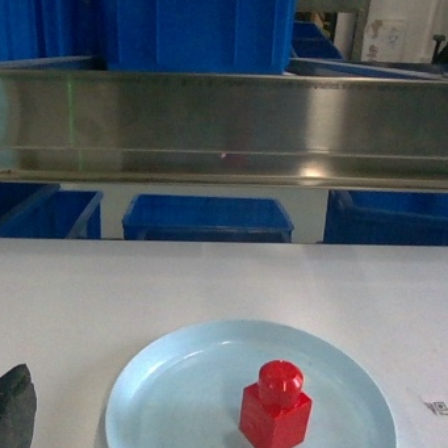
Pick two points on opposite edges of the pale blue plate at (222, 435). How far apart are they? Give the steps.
Physical size: about 17.7 cm
Opposite edges: (107, 435), (394, 435)
Size in pixels = 394 - 107 = 287 px
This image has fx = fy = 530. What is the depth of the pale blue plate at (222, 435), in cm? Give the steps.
Depth = focal length * physical size / size in pixels = 530 * 17.7 / 287 = 32.7 cm
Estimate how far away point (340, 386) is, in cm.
37.1
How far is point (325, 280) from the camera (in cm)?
50.6
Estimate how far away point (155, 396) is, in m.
0.363
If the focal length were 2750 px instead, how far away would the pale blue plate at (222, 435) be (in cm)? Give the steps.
Depth = focal length * physical size / size in pixels = 2750 * 17.7 / 287 = 169.6 cm
